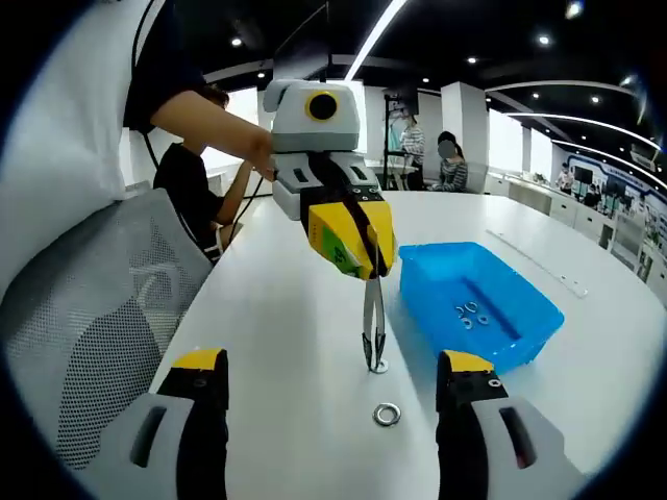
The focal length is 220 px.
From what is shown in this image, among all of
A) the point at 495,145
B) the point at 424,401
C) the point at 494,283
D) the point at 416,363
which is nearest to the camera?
the point at 424,401

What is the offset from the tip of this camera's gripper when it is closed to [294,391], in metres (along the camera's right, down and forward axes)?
(-0.035, 0.042, 0.017)

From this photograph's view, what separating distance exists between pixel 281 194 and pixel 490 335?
0.229 metres

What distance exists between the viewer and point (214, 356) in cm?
9.1

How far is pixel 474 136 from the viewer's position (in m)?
3.086

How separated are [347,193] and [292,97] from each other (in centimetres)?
9.4

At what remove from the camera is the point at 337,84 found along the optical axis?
0.472ft

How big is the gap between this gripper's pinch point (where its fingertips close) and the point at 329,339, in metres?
0.070

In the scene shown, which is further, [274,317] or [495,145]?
[495,145]

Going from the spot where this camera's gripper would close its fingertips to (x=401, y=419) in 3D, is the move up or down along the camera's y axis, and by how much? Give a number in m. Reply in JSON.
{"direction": "down", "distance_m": 0.052}

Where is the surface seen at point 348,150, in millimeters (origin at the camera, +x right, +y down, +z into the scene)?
(13, -97, 188)

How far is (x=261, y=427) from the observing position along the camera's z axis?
4.37 inches

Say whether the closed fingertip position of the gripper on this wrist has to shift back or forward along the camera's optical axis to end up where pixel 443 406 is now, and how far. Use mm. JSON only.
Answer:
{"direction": "back", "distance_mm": 58}

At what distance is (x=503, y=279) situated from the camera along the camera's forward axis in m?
0.196

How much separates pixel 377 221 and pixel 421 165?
270.7cm

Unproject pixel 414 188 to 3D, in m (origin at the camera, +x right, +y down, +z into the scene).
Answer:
(0.951, -0.800, 2.437)

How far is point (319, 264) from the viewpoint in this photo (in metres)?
0.322

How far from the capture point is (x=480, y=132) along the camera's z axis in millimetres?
3043

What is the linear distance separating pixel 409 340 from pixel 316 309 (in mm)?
102

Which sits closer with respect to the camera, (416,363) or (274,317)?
(416,363)

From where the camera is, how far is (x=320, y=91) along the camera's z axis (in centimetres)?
14.0

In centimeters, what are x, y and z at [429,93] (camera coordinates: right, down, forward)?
(203.9, -347.0, 345.6)

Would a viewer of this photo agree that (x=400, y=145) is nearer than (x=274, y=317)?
No

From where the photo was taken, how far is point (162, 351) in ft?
0.576

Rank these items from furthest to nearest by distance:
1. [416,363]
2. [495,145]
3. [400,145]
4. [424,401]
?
[495,145]
[400,145]
[416,363]
[424,401]

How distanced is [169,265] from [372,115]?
460.0 cm

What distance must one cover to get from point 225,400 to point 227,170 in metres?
4.847
